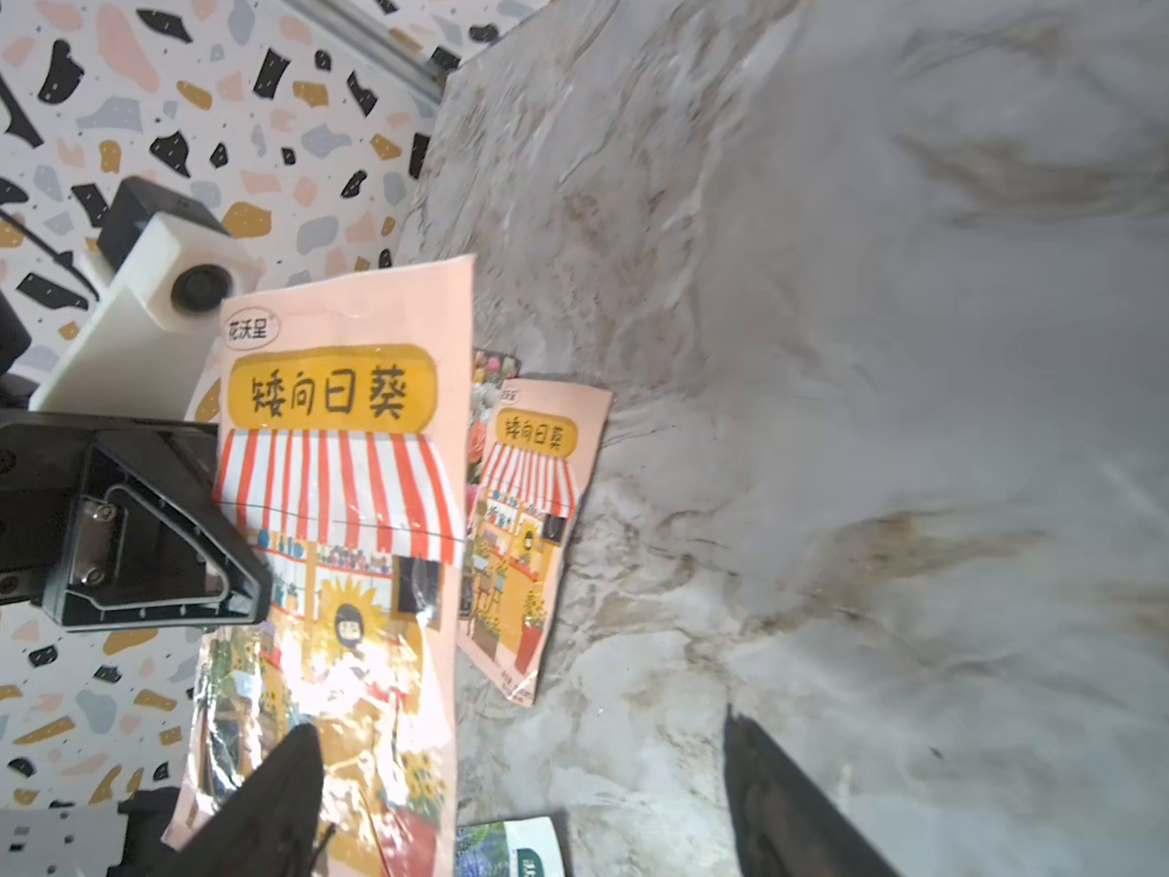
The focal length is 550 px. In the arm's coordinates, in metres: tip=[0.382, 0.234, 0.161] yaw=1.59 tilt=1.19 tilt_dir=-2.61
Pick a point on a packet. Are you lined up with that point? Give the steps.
Packet: at (548, 421)
Spot straight below the gripper: (875, 750)
Offset right in the picture ≈ -0.137 m
Offset up in the picture ≈ 0.164 m
Picture right, in the arm's axes = (cos(yaw), sin(yaw)) = (cos(1.59), sin(1.59)) = (-0.019, 1.000)
Picture up, in the arm's axes = (-sin(yaw), cos(yaw)) = (-1.000, -0.019)
Move = offset right × picture right + offset up × picture up = -0.137 × (-0.019, 1.000) + 0.164 × (-1.000, -0.019) = (-0.161, -0.140) m
Target = tip + move = (0.382, 0.234) + (-0.161, -0.140) = (0.221, 0.094) m
Length of the move = √((-0.161)² + (-0.140)²) = 0.213 m
Lined up (within 0.02 m)? 0.213 ≥ 0.02, so no
